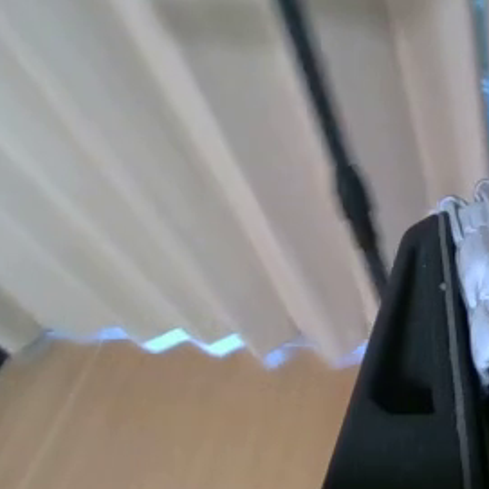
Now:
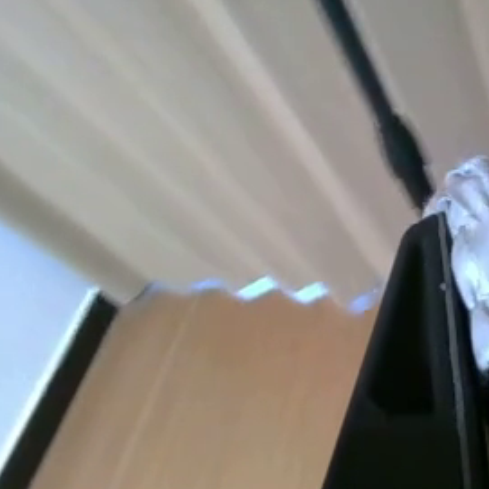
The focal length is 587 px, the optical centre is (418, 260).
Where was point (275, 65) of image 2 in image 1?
[222, 118]
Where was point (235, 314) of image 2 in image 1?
[141, 365]
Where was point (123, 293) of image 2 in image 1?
[14, 340]
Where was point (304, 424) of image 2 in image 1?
[211, 481]
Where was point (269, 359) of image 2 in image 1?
[177, 413]
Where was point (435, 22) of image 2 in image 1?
[380, 93]
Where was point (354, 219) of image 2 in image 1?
[281, 270]
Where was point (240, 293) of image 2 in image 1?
[148, 344]
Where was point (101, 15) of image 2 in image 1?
[51, 55]
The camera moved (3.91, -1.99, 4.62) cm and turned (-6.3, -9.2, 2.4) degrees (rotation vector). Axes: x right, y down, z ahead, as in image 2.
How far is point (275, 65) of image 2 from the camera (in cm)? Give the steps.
Match in image 1: (222, 118)
Lens distortion: small
With the camera's turn undone = (222, 118) rotated by (6.3, 9.2, -2.4) degrees = (311, 61)
Parallax in x = 311 - 275 = 36 px
Pixels from centre = 311 - 418 = -107 px
Depth = (focal length * move right - pixels from centre * move ahead) / parallax = (587 * 3.91 - (-107) * 4.62) / 36 = (2295.17 - (-494.34)) / 36 = 2789.51 / 36 = 77.5 cm
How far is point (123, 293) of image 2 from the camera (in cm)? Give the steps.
Match in image 1: (14, 340)
Lens distortion: too large to triangulate
Depth by eye: about 167.7 cm
